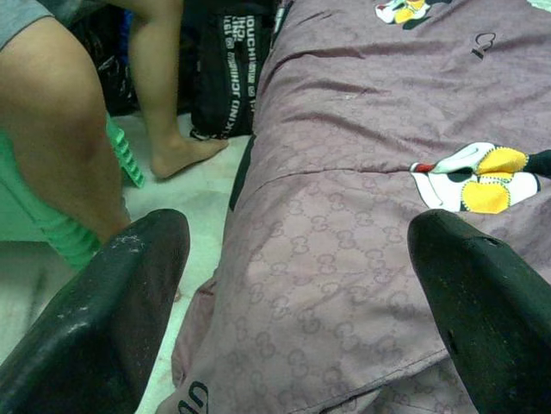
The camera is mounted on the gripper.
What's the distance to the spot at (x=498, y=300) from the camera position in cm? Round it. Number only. 6
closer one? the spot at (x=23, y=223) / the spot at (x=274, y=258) spot at (x=274, y=258)
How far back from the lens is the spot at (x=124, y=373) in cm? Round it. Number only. 6
